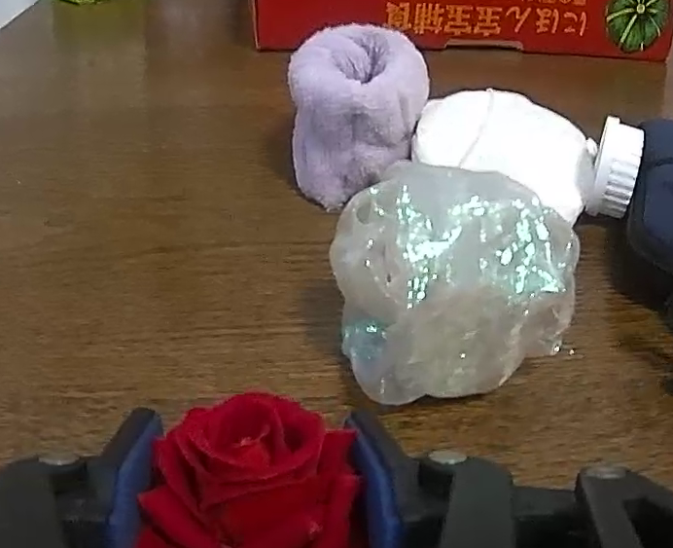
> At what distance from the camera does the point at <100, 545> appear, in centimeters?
9.6 cm
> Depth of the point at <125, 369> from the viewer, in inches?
8.1 in
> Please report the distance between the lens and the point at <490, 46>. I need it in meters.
0.495 m
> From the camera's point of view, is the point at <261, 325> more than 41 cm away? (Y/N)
N
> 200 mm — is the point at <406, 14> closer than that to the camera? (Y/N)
N
